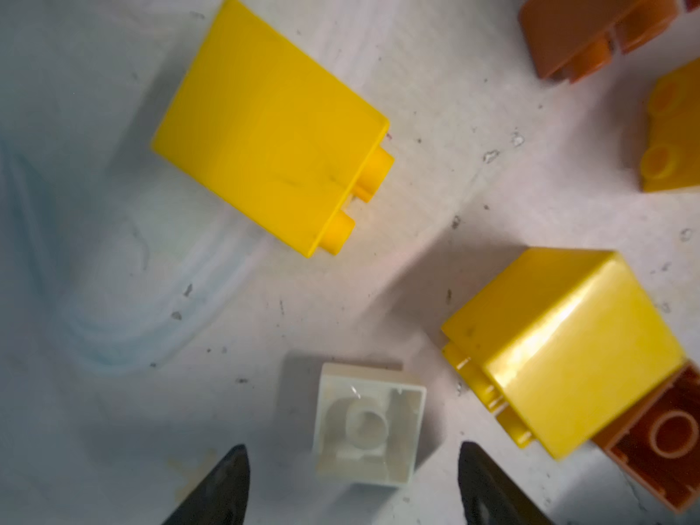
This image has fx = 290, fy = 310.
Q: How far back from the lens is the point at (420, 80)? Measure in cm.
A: 9.2
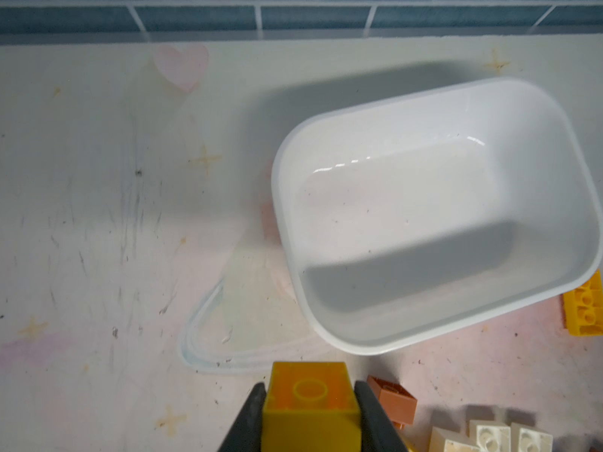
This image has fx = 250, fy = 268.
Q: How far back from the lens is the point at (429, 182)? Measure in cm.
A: 25.4
